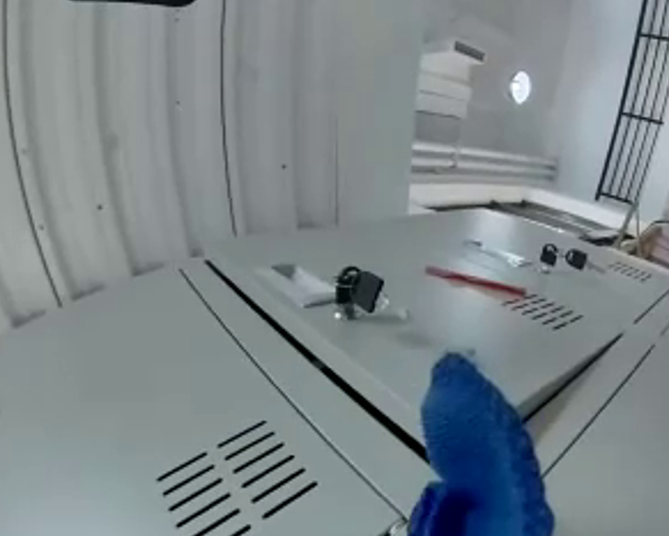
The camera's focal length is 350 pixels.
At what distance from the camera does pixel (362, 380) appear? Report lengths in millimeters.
195 millimeters or so.

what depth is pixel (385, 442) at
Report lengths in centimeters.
It's roughly 16.6 centimeters from the lens.

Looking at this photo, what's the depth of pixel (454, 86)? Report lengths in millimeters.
Approximately 4575 millimeters.

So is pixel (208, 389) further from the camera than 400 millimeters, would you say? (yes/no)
No.

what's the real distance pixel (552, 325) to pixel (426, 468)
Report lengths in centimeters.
Around 19.1 centimeters, point to point.

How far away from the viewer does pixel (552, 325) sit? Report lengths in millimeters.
258 millimeters from the camera.

